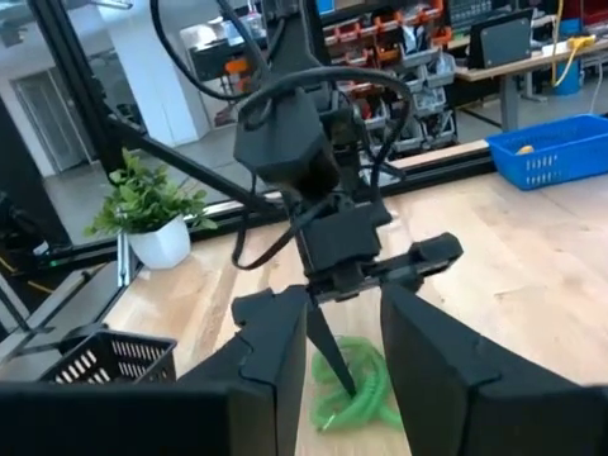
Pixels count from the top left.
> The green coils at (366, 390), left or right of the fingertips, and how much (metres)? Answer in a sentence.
To line the gripper up with the green coils at (366, 390), it needs to move 0.039 metres to the right.
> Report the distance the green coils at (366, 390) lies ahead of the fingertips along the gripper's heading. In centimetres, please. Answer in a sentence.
Measured along the approach axis, the fingertips are short of the green coils at (366, 390) by 15.1 centimetres.
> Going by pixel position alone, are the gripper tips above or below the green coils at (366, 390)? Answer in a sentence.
The gripper tips appear above the green coils at (366, 390) in the image.
